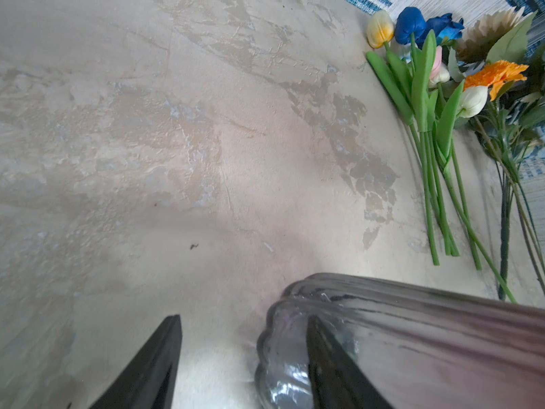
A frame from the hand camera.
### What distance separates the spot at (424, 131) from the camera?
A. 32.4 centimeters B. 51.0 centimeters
A

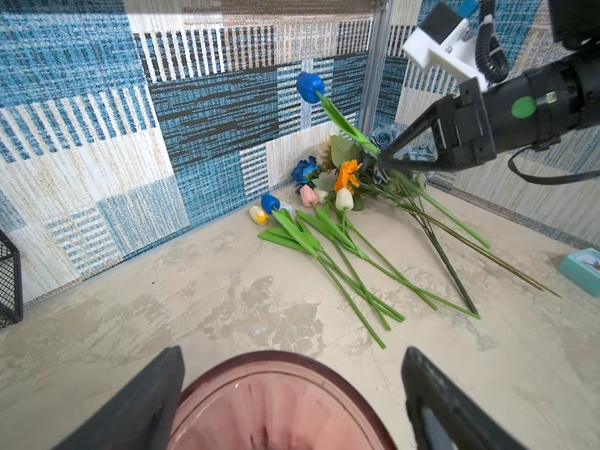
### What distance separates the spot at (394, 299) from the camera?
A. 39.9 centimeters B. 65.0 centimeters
A

